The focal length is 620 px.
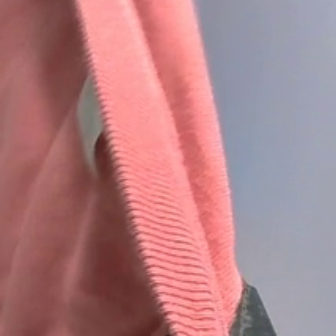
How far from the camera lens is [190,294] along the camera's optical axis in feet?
0.358

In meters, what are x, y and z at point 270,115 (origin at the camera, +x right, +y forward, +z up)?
(0.162, 0.968, 0.082)

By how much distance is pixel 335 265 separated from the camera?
2.802ft

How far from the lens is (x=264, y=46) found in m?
0.983

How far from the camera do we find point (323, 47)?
2.928ft

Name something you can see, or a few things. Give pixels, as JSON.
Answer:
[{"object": "ribbed hem", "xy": [162, 162]}]

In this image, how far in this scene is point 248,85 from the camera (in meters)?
1.005

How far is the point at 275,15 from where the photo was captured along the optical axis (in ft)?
3.178

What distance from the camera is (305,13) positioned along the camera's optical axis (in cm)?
92.3

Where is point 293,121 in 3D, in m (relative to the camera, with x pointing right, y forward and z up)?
(0.190, 0.932, 0.070)

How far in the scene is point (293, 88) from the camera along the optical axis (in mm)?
934
